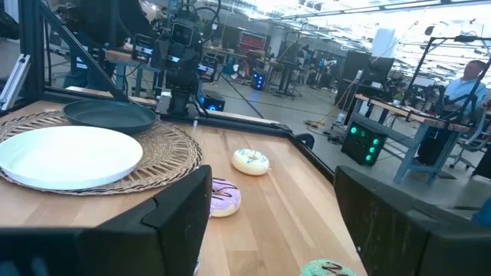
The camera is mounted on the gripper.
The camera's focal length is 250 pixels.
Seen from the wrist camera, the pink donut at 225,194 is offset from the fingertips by 1.6 inches to the left.
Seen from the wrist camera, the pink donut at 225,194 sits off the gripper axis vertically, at 6.5 inches down.
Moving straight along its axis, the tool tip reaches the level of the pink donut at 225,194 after 9.4 inches.
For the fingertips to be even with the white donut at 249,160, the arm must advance 15.4 inches.
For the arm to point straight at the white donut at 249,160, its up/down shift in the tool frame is 7.1 inches down.
